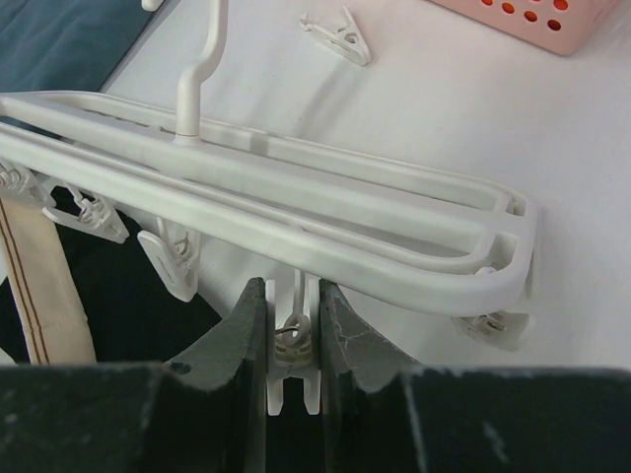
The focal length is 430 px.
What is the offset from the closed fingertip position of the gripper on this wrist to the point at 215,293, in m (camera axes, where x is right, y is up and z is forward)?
(-0.058, -0.020, 0.127)

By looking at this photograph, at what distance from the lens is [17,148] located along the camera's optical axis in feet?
0.613

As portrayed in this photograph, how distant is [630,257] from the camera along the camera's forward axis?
0.736ft

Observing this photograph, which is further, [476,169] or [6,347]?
[6,347]

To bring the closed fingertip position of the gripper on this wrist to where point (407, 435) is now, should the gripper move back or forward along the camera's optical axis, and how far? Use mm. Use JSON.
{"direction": "back", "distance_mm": 115}

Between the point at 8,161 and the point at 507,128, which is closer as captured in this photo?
the point at 8,161

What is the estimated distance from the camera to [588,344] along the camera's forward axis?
21.6 cm

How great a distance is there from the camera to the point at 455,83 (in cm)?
28.4

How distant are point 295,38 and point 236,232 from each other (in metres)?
0.240

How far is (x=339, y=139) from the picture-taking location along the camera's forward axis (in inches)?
11.51

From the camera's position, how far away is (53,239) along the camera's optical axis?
0.921 feet

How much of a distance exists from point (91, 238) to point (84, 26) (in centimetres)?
19.2

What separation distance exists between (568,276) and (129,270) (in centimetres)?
25.9

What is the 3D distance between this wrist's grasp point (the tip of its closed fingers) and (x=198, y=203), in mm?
46

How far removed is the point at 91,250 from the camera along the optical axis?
28.9 cm

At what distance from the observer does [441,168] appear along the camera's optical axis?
266 millimetres

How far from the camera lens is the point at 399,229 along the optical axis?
18.4 centimetres

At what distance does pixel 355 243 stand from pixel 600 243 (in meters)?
0.161

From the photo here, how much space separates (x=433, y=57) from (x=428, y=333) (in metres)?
0.187

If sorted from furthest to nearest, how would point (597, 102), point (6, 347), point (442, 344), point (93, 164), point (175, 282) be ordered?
point (6, 347)
point (597, 102)
point (442, 344)
point (175, 282)
point (93, 164)

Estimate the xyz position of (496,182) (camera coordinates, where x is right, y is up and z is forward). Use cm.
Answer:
(10.3, 3.0, 24.6)

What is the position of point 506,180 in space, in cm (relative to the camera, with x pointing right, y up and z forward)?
(11.2, 3.3, 25.4)

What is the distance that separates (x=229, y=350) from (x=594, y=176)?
241 millimetres

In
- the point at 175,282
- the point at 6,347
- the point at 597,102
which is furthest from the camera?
the point at 6,347

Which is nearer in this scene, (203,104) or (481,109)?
(481,109)

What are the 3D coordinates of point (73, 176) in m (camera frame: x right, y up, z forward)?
(-0.103, 0.025, 0.177)

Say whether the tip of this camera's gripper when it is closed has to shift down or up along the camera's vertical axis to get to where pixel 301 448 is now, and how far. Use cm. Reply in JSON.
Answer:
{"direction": "down", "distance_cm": 9.6}
